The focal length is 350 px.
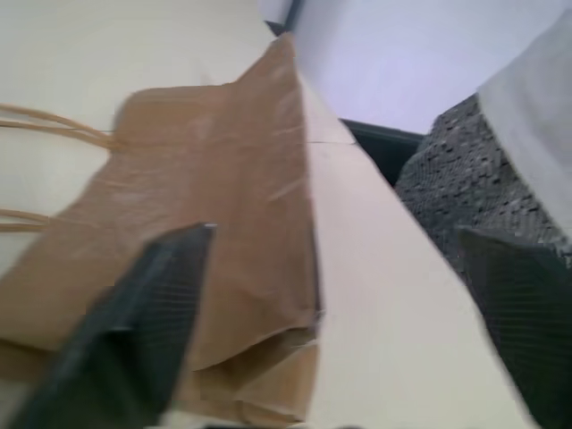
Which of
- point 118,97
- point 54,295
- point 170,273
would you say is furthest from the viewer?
point 118,97

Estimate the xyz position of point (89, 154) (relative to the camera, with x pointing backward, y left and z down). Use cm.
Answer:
(-21.3, 11.7, -3.7)

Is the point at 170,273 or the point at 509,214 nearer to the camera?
the point at 170,273

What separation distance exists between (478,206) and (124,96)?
349mm

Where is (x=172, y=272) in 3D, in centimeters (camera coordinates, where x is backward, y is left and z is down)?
(-7.3, 2.3, 1.2)

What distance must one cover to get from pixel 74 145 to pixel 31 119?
0.034 meters

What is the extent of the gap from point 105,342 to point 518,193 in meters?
0.375

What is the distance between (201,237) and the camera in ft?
0.298

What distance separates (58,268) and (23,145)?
0.106 meters

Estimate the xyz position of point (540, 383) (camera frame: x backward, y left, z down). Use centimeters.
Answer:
(-6.9, -5.1, 3.3)

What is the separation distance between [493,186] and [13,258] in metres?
0.391

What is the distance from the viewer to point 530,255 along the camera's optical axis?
0.238ft

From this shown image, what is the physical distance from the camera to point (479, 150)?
374 millimetres

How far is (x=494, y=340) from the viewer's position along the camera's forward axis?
0.083 meters

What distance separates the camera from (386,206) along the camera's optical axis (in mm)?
316

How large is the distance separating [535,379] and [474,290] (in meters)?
0.027

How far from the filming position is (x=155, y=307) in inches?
2.57

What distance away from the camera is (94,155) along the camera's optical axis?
0.700 feet

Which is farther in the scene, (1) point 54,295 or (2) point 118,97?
(2) point 118,97

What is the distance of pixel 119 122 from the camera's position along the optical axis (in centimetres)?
23.9

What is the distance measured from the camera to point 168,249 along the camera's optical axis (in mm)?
75

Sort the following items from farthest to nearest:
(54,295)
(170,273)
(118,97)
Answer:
(118,97)
(54,295)
(170,273)

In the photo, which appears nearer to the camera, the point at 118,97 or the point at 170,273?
the point at 170,273
